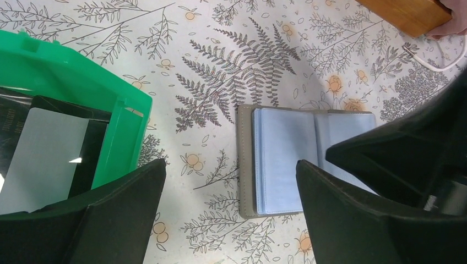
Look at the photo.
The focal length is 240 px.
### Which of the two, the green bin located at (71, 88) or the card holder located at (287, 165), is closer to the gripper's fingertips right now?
card holder

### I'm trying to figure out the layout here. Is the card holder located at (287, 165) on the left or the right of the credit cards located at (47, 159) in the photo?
right

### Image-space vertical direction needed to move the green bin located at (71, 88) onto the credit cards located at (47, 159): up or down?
down

